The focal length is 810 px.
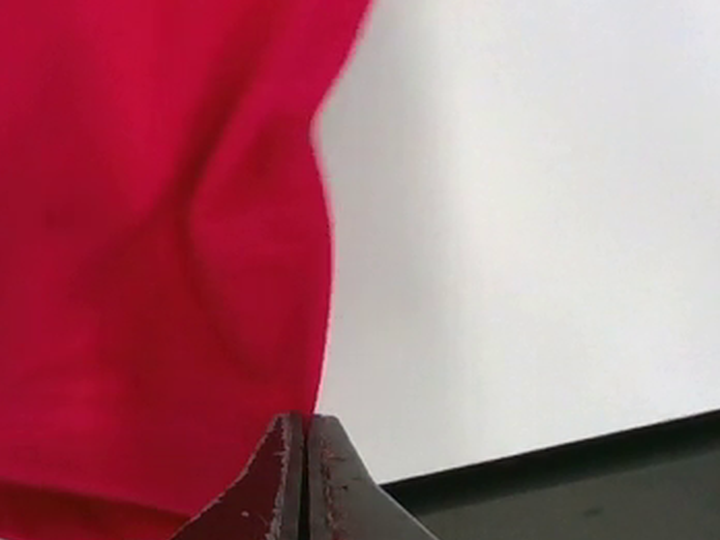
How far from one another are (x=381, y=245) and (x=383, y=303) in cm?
1.7

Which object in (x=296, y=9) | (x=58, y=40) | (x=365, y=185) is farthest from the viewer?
(x=365, y=185)

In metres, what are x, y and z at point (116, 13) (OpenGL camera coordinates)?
(-0.057, 0.059, -0.191)

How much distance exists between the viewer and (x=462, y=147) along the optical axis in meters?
0.235

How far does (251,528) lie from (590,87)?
18.6 cm

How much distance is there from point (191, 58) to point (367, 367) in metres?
0.097

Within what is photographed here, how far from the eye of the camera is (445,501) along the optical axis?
238mm

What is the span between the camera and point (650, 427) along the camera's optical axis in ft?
0.810

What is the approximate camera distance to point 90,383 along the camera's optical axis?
18.8 cm

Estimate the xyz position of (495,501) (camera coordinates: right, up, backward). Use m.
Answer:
(0.040, -0.069, -0.239)

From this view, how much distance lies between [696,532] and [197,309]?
0.551 feet

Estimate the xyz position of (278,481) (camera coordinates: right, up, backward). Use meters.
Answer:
(-0.011, -0.029, -0.107)

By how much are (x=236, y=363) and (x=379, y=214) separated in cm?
6.6

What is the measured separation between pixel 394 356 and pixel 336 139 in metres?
0.064

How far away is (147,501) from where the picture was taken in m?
0.180

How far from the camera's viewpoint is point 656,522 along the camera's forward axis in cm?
24.5

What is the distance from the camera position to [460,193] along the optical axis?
236mm

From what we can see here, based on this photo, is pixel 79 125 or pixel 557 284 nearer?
pixel 79 125

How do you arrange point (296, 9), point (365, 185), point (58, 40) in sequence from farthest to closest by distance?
point (365, 185), point (296, 9), point (58, 40)

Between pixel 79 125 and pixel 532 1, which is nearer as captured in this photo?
pixel 79 125

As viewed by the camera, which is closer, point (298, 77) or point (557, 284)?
point (298, 77)

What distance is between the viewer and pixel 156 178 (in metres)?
0.197

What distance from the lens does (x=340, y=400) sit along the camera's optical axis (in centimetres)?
23.4
